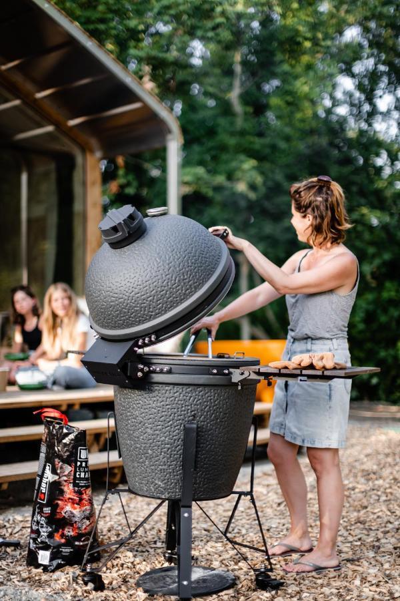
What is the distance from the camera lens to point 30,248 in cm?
773

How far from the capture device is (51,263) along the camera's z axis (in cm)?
773

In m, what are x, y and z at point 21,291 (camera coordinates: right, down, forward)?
(-1.58, -0.08, 5.90)

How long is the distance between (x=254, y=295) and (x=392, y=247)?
6512 mm

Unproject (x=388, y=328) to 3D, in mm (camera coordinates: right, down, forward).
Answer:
(2477, 364, 8750)

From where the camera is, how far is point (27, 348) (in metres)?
5.88

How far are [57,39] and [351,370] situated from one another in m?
4.81

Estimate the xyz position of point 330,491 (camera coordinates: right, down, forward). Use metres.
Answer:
(0.54, 0.78, 2.73)

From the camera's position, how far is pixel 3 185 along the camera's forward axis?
25.0 ft

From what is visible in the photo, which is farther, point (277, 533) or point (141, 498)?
point (141, 498)

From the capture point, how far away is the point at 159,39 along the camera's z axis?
8.73 metres

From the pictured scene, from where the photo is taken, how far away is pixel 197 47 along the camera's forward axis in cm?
998

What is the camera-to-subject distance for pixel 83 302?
728 cm

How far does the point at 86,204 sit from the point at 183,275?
5462 mm

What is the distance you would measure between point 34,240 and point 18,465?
13.8 feet

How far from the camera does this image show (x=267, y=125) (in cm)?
1234

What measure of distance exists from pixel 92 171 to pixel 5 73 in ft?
4.56

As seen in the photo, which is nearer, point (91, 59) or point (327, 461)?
point (327, 461)

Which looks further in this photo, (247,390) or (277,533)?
(277,533)

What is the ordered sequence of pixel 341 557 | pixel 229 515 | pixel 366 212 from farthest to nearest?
pixel 366 212
pixel 229 515
pixel 341 557

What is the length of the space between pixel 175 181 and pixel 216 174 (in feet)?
18.1

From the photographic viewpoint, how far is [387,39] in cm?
1012

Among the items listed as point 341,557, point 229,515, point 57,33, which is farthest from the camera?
point 57,33
